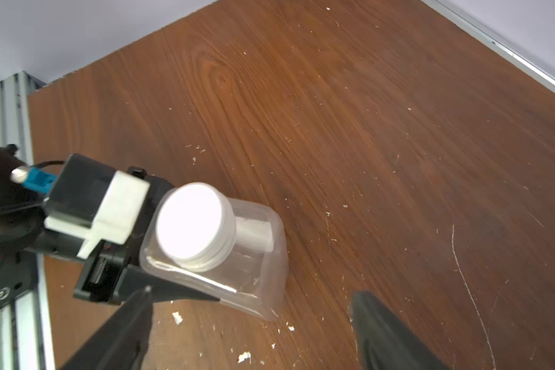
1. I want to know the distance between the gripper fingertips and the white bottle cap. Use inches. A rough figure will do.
2 inches.
